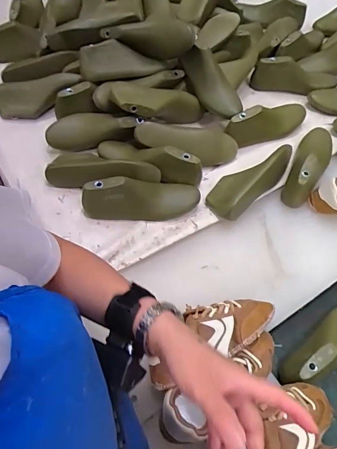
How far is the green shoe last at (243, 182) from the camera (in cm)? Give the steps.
Endpoints: (213, 213), (290, 145)
Physical size ≈ 22.5 cm
Size in pixels = √((290 − 213)² + (213 − 145)²) = 103 px
Focal length ≈ 340 px
Distance from the camera = focal length × physical size / size in pixels = 340 × 22.5 / 103 = 74.3 cm
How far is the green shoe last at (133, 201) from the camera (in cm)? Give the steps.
Endpoints: (81, 197), (199, 201)
Physical size ≈ 23.8 cm
Size in pixels = √((199 − 81)² + (201 − 197)²) = 118 px
Distance from the camera = focal length × physical size / size in pixels = 340 × 23.8 / 118 = 68.6 cm
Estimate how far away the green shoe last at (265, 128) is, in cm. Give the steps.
Endpoints: (225, 132), (305, 113)
Physical size ≈ 20.1 cm
Size in pixels = √((305 − 225)² + (132 − 113)²) = 82 px
Distance from the camera = focal length × physical size / size in pixels = 340 × 20.1 / 82 = 83.3 cm
